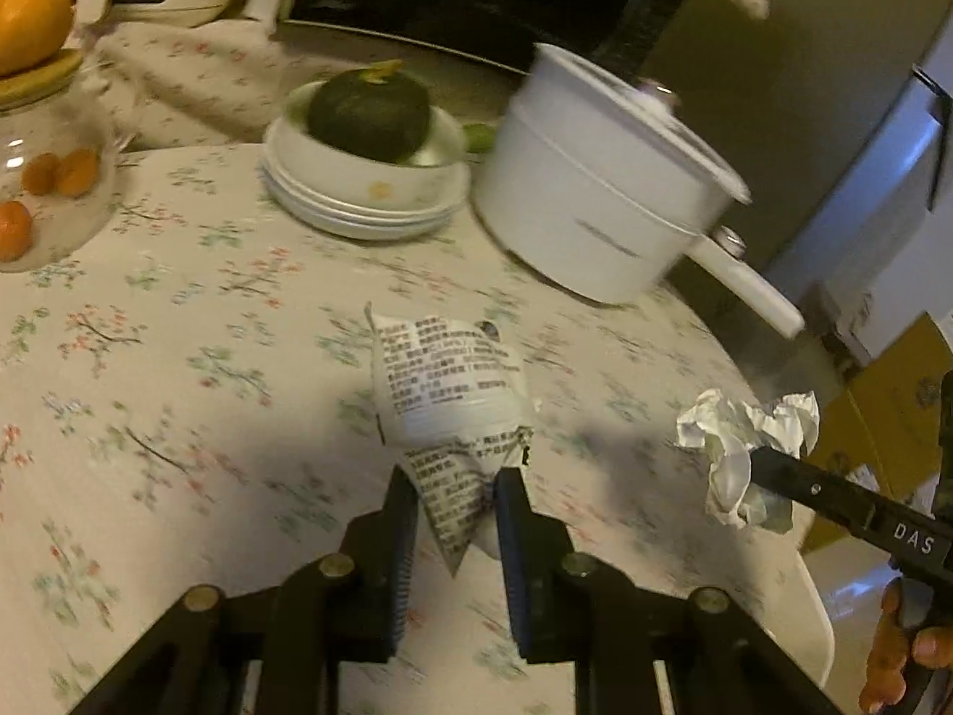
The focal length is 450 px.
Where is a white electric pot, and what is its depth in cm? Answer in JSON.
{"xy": [597, 186], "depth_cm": 31.1}
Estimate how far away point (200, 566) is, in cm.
16.1
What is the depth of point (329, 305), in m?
0.282
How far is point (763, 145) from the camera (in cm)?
48.0
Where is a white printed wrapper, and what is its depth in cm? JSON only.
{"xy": [456, 412], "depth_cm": 12.9}
